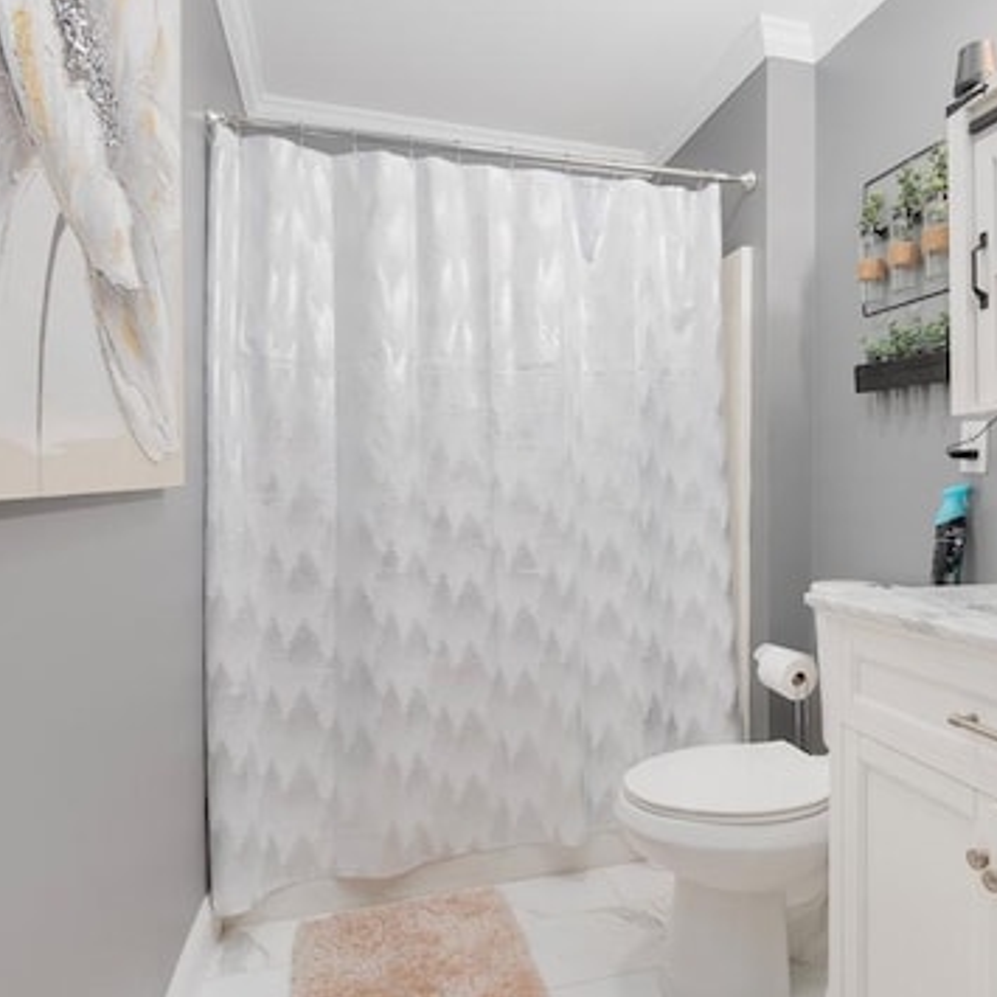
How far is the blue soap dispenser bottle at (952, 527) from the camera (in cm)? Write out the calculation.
Edges: (957, 483), (945, 586)
True size ≈ 22.4 cm
Apparent size = √((957 − 945)² + (586 − 483)²) = 104 px
Focal length ≈ 800 px
Distance = focal length × true size / apparent size = 800 × 22.4 / 104 = 172.3 cm
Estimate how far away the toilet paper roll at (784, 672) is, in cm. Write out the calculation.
Edges: (753, 669), (818, 669)
True size ≈ 16.3 cm
Apparent size = 818 − 753 = 65 px
Distance = focal length × true size / apparent size = 800 × 16.3 / 65 = 200.6 cm
